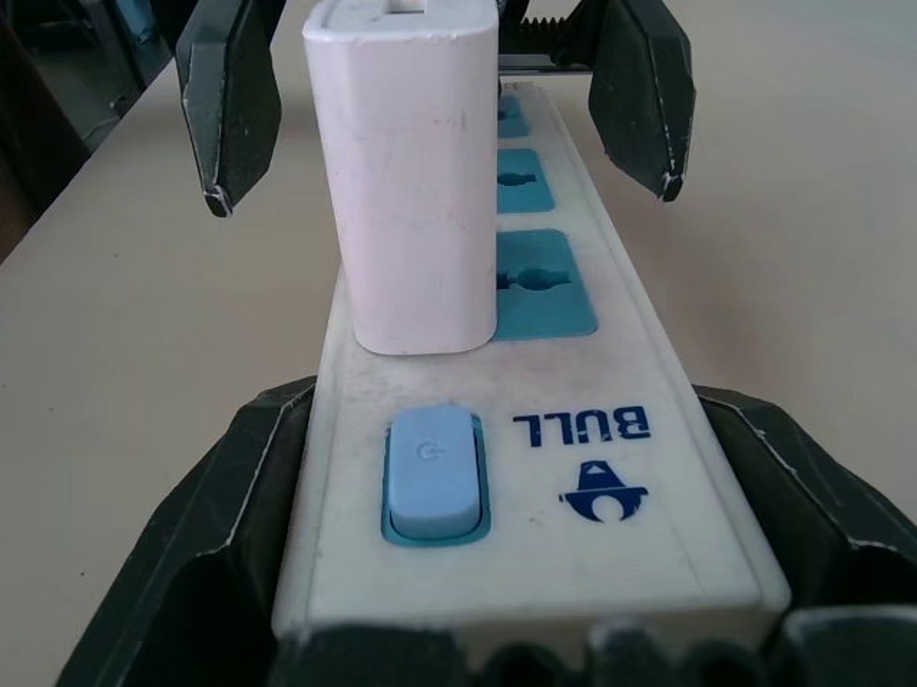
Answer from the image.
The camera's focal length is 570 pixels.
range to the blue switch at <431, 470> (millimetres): 69
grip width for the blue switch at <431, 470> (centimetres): 1
